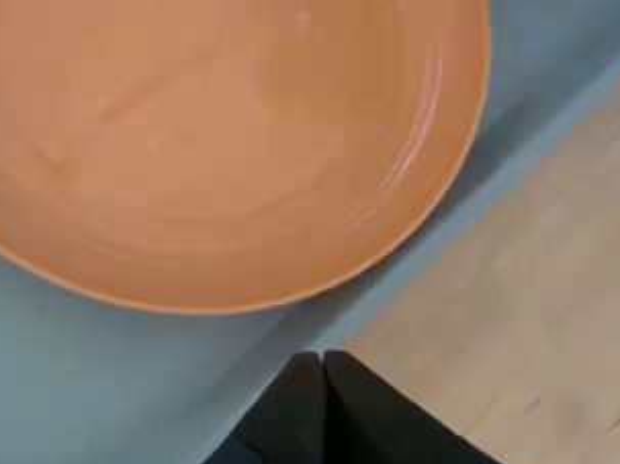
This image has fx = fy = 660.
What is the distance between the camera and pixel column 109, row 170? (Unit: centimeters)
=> 27.0 cm.
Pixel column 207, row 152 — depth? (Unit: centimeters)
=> 28.5 cm.
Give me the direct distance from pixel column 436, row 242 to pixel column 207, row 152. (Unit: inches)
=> 4.1 in.
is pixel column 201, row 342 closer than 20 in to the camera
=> Yes.
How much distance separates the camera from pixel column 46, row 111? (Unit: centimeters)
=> 26.7 cm.
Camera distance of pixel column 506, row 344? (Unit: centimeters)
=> 31.1 cm.
